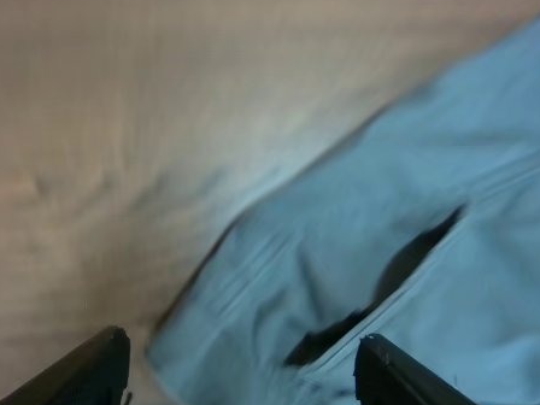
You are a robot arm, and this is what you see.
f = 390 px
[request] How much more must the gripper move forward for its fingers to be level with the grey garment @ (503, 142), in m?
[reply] 0.165
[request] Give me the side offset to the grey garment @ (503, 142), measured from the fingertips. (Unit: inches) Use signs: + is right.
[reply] +6.3
